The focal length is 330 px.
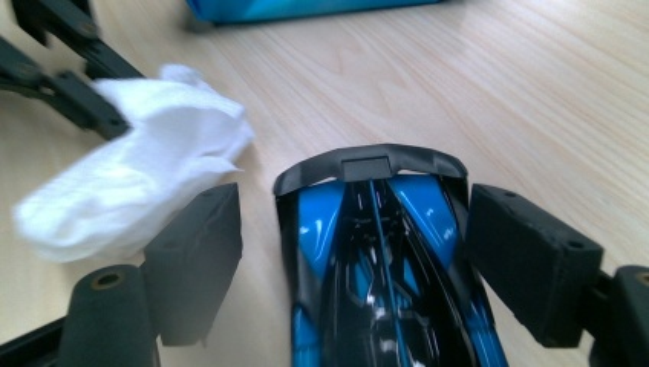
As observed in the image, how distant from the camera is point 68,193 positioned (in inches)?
4.81

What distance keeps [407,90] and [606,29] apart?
13.2 cm

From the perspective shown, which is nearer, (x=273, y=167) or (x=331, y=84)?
(x=273, y=167)

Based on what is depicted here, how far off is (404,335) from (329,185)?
0.053m

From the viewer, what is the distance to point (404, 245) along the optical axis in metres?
0.105

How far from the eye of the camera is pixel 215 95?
144 mm

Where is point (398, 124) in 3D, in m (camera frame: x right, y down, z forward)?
(0.038, -0.030, 0.170)

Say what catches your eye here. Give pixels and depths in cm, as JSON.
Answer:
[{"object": "blue-and-black toy car", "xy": [383, 253], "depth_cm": 10.4}]

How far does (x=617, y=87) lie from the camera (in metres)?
0.175

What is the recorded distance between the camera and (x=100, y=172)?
12.7 cm

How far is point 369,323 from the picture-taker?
9.4 centimetres

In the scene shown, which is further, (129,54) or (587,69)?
(129,54)

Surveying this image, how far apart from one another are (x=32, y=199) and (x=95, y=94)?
5.2cm

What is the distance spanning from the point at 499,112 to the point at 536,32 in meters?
0.075

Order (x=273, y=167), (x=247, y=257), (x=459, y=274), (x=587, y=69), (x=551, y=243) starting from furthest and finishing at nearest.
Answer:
1. (x=587, y=69)
2. (x=273, y=167)
3. (x=247, y=257)
4. (x=459, y=274)
5. (x=551, y=243)

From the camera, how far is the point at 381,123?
0.172 m

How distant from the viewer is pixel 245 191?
0.510ft

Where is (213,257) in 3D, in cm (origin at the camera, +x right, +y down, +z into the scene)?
(-2.5, 1.7, 7.4)
